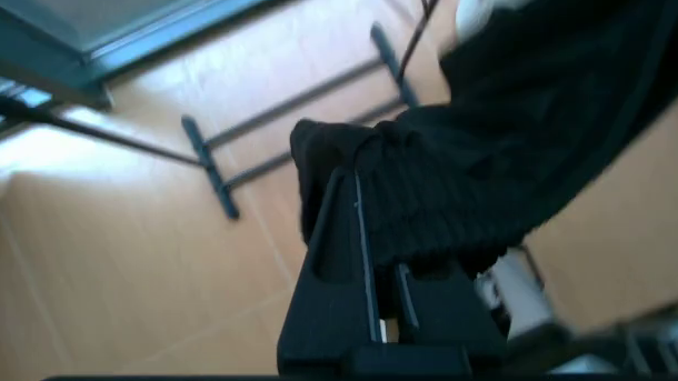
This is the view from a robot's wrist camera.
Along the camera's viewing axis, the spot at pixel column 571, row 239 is 126 cm out.
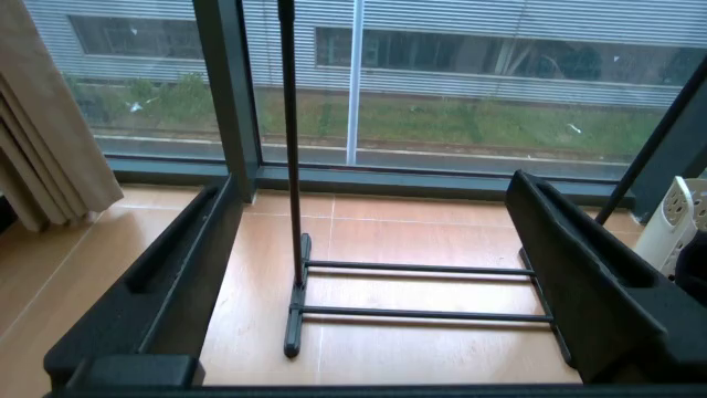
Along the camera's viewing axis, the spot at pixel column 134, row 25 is 111 cm out.
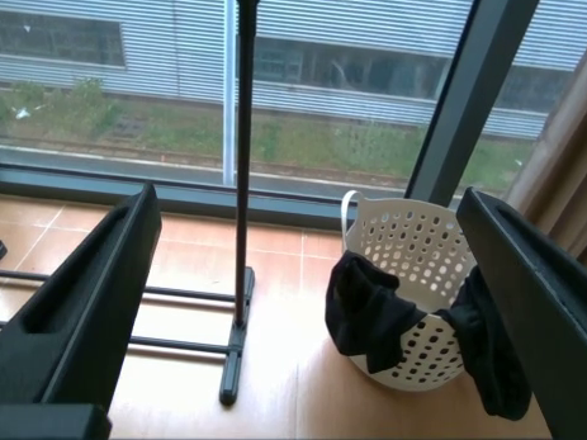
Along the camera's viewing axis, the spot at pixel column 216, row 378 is 94 cm out.
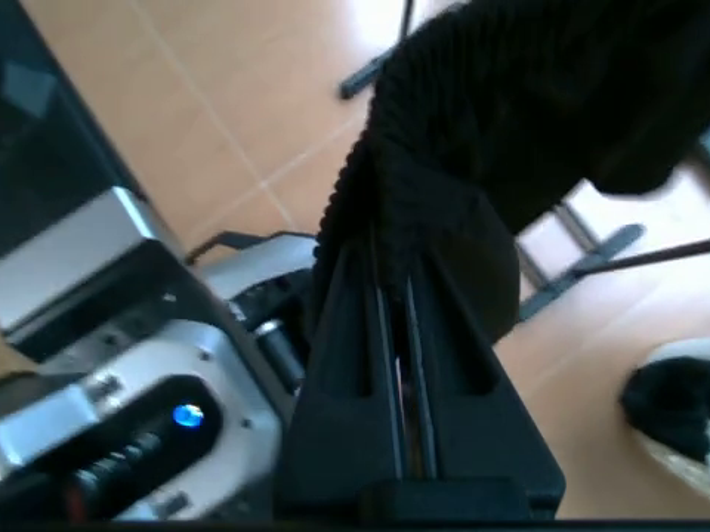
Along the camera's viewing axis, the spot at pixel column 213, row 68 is 133 cm out.
